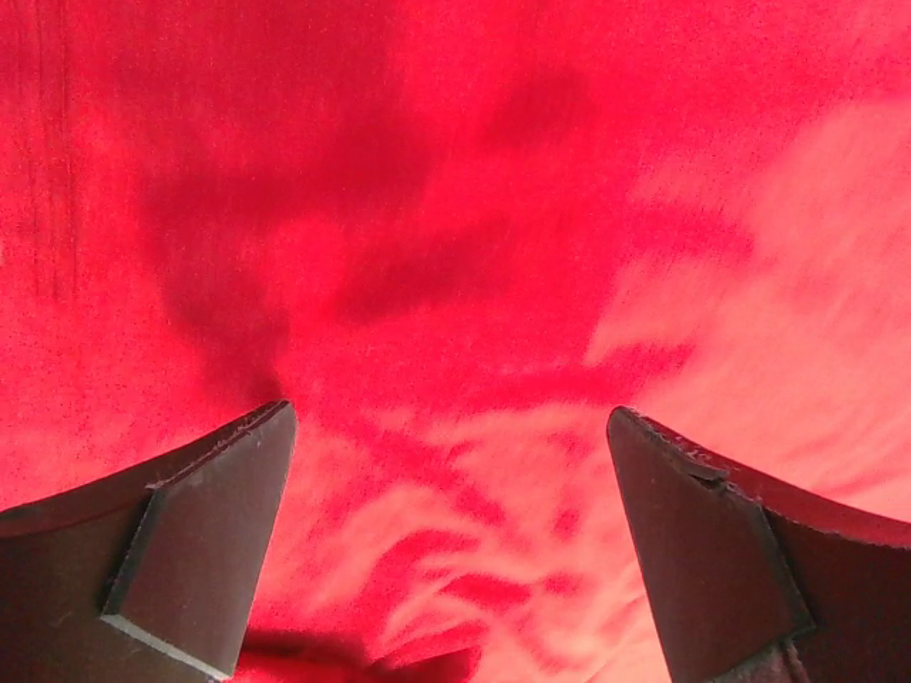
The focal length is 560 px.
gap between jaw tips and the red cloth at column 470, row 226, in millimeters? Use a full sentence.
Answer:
Measured at the fingertips, my distance to the red cloth at column 470, row 226 is 51 mm.
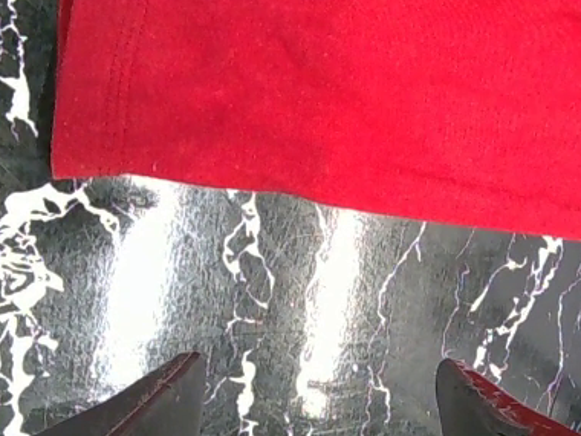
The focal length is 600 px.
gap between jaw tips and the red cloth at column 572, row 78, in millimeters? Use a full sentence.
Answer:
Measured at the fingertips, my distance to the red cloth at column 572, row 78 is 278 mm.
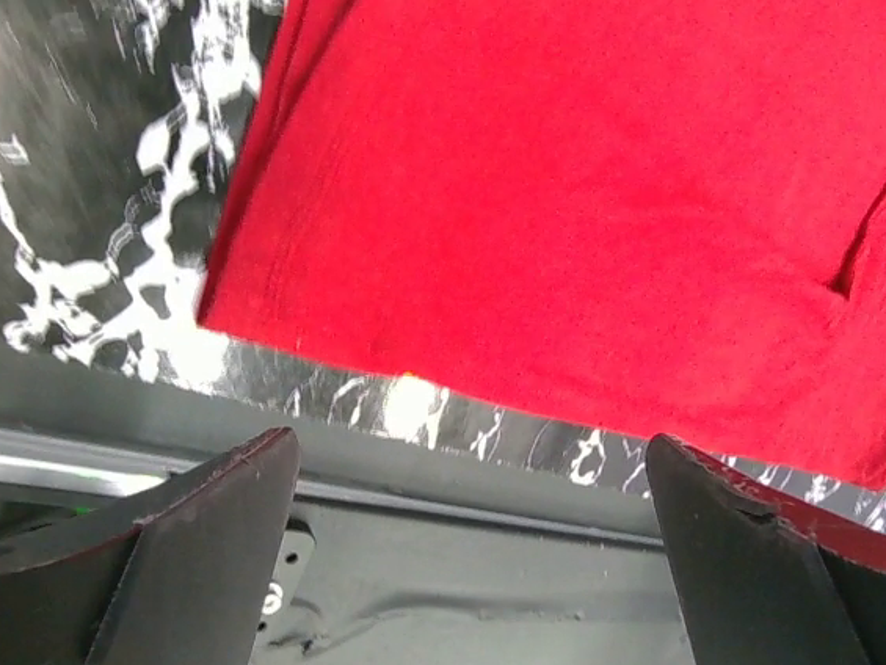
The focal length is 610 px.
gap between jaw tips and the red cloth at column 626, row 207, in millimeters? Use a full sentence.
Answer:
Measured at the fingertips, my distance to the red cloth at column 626, row 207 is 209 mm.
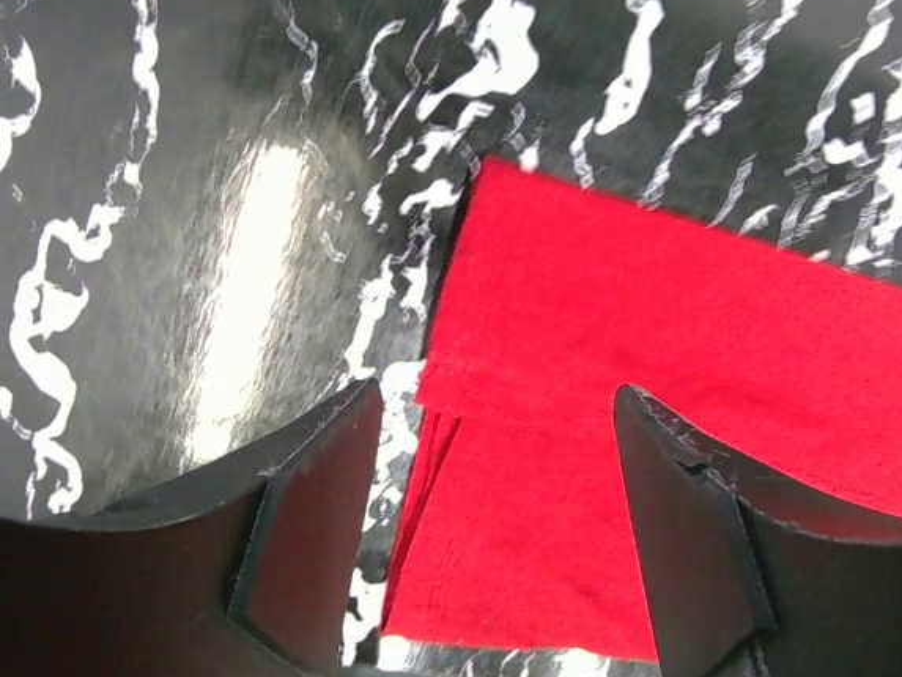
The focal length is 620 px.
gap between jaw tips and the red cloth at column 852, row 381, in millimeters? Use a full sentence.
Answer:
Measured at the fingertips, my distance to the red cloth at column 852, row 381 is 229 mm.
